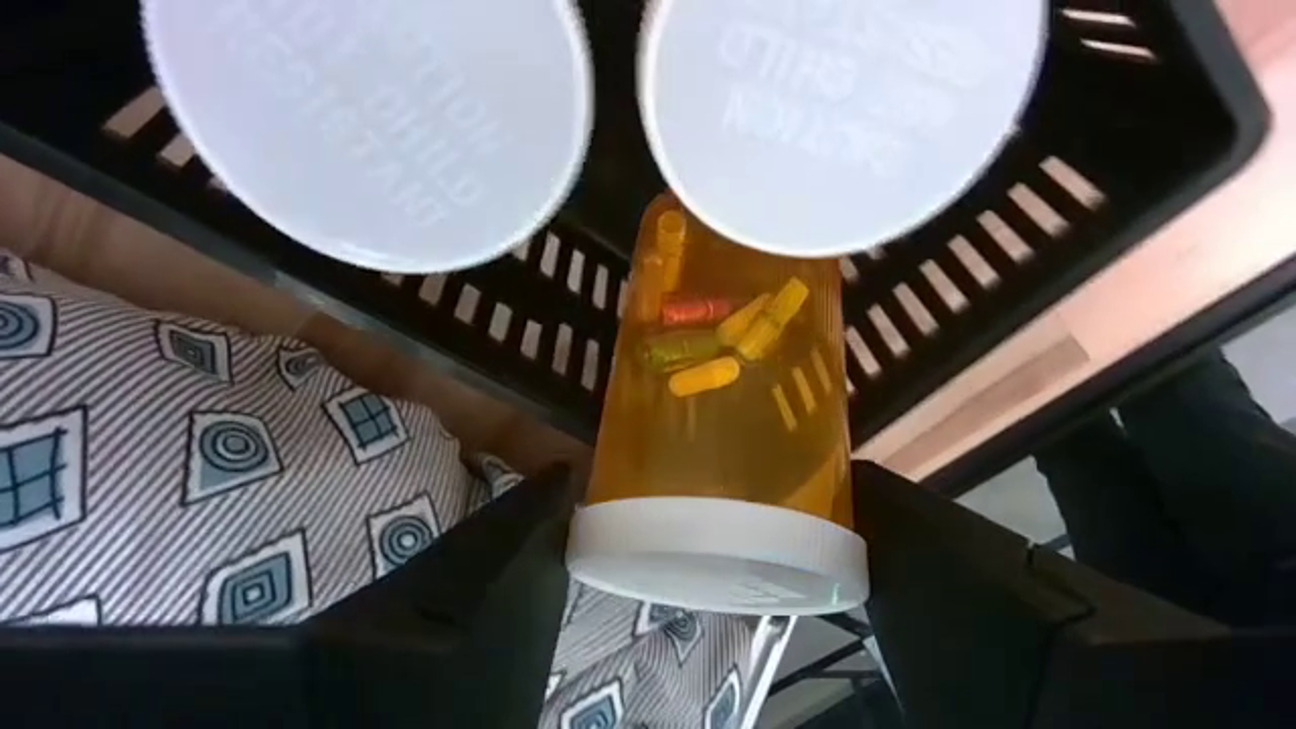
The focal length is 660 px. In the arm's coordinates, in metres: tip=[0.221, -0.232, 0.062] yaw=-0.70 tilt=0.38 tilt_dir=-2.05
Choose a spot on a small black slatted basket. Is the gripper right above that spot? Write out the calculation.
Small black slatted basket: pixel (1054, 183)
Going straight down, the gripper lands at: (714, 485)
Offset right in the picture ≈ 0.061 m
Offset up in the picture ≈ 0.037 m
Picture right, in the arm's axes = (cos(yaw), sin(yaw)) = (cos(-0.70), sin(-0.70)) = (0.765, -0.644)
Picture up, in the arm's axes = (-sin(yaw), cos(yaw)) = (0.644, 0.765)
Move = offset right · picture right + offset up · picture up = 0.061 · (0.765, -0.644) + 0.037 · (0.644, 0.765) = (0.070, -0.011) m
Goal = tip + move = (0.221, -0.232) + (0.070, -0.011) = (0.291, -0.243) m
Length of the move = √(0.070² + (-0.011)²) = 0.071 m
Lined up (within 0.02 m)? 0.071 ≥ 0.02, so no
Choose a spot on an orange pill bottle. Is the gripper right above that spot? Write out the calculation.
Orange pill bottle: pixel (723, 395)
Going straight down, the gripper lands at: (714, 485)
Offset right in the picture ≈ -0.001 m
Offset up in the picture ≈ 0.026 m
Picture right, in the arm's axes = (cos(yaw), sin(yaw)) = (cos(-0.70), sin(-0.70)) = (0.765, -0.644)
Picture up, in the arm's axes = (-sin(yaw), cos(yaw)) = (0.644, 0.765)
Move = offset right · picture right + offset up · picture up = -0.001 · (0.765, -0.644) + 0.026 · (0.644, 0.765) = (0.016, 0.021) m
Goal = tip + move = (0.221, -0.232) + (0.016, 0.021) = (0.237, -0.211) m
Length of the move = √(0.016² + 0.021²) = 0.026 m
Lined up (within 0.02 m)? 0.026 ≥ 0.02, so no
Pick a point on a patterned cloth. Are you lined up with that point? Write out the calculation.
Patterned cloth: pixel (183, 487)
Going straight down, the gripper lands at: (714, 485)
Offset right in the picture ≈ -0.089 m
Offset up in the picture ≈ -0.001 m
Picture right, in the arm's axes = (cos(yaw), sin(yaw)) = (cos(-0.70), sin(-0.70)) = (0.765, -0.644)
Picture up, in the arm's axes = (-sin(yaw), cos(yaw)) = (0.644, 0.765)
Move = offset right · picture right + offset up · picture up = -0.089 · (0.765, -0.644) + (-0.001) · (0.644, 0.765) = (-0.069, 0.057) m
Goal = tip + move = (0.221, -0.232) + (-0.069, 0.057) = (0.152, -0.175) m
Length of the move = √((-0.069)² + 0.057²) = 0.089 m
Lined up (within 0.02 m)? 0.089 ≥ 0.02, so no
